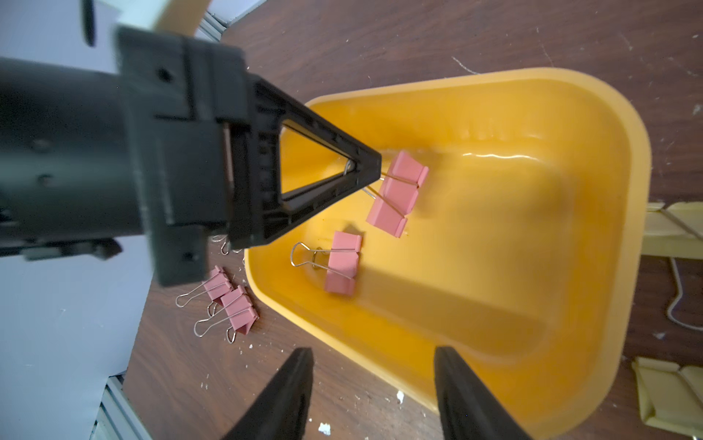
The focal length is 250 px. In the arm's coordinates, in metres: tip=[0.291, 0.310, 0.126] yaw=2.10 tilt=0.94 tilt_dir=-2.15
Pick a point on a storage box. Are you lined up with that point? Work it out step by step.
Storage box: at (643, 152)
Going straight down, the gripper lands at: (428, 344)
Offset right in the picture ≈ 0.108 m
Offset up in the picture ≈ 0.075 m
Picture right, in the arm's axes = (cos(yaw), sin(yaw)) = (cos(2.10), sin(2.10)) = (-0.505, 0.863)
Picture up, in the arm's axes = (-sin(yaw), cos(yaw)) = (-0.863, -0.505)
Move = offset right × picture right + offset up × picture up = 0.108 × (-0.505, 0.863) + 0.075 × (-0.863, -0.505) = (-0.119, 0.055) m
Goal = tip + move = (0.291, 0.310) + (-0.119, 0.055) = (0.172, 0.365) m
Length of the move = √((-0.119)² + 0.055²) = 0.131 m
Lined up (within 0.02 m)? 0.131 ≥ 0.02, so no
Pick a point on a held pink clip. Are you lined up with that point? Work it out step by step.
Held pink clip: at (397, 194)
Going straight down, the gripper lands at: (428, 344)
Offset right in the picture ≈ -0.007 m
Offset up in the picture ≈ 0.093 m
Picture right, in the arm's axes = (cos(yaw), sin(yaw)) = (cos(2.10), sin(2.10)) = (-0.505, 0.863)
Picture up, in the arm's axes = (-sin(yaw), cos(yaw)) = (-0.863, -0.505)
Move = offset right × picture right + offset up × picture up = -0.007 × (-0.505, 0.863) + 0.093 × (-0.863, -0.505) = (-0.077, -0.053) m
Goal = tip + move = (0.291, 0.310) + (-0.077, -0.053) = (0.214, 0.257) m
Length of the move = √((-0.077)² + (-0.053)²) = 0.093 m
Lined up (within 0.02 m)? 0.093 ≥ 0.02, so no
